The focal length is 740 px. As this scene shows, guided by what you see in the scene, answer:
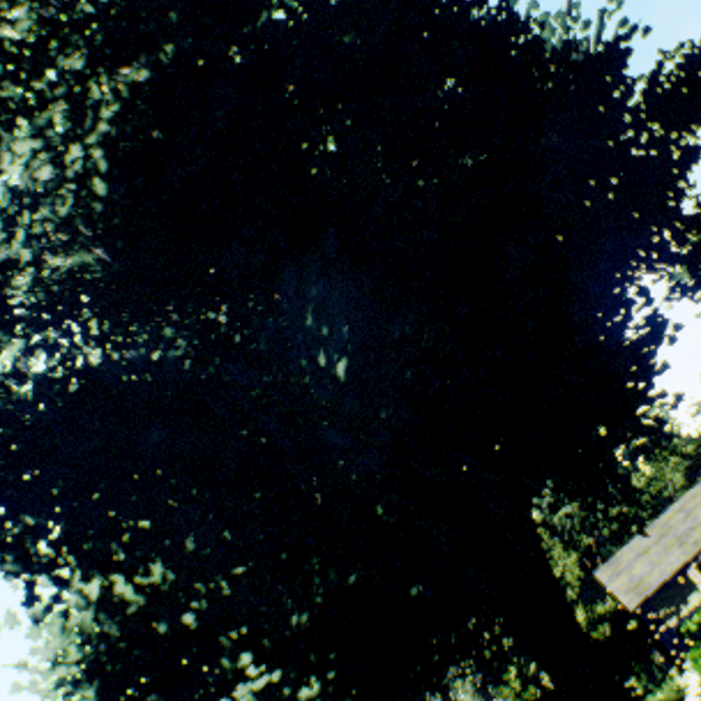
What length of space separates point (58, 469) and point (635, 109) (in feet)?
65.4

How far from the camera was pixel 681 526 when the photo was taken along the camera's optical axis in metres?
29.7

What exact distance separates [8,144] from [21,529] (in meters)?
6.67

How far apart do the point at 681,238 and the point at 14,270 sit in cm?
1908

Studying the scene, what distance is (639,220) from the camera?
813 inches

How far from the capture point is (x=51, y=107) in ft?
49.1

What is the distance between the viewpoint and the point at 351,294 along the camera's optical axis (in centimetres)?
1156

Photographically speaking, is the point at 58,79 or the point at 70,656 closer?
the point at 58,79

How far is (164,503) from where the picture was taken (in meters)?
8.50

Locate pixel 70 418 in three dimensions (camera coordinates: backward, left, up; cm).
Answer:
(-1042, 357, -83)

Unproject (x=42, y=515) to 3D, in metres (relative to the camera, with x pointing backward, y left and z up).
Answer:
(-12.62, 4.69, -2.51)

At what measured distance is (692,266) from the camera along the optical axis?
2232 centimetres

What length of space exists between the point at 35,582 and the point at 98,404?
13.5 feet

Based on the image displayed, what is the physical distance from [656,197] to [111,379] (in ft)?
55.4

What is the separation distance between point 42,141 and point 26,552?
6.47 metres

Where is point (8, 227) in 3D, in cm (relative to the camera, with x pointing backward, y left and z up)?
(-1154, 488, 186)

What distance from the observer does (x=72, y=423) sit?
423 inches

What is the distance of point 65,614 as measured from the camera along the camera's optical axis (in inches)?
512

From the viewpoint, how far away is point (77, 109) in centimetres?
1360
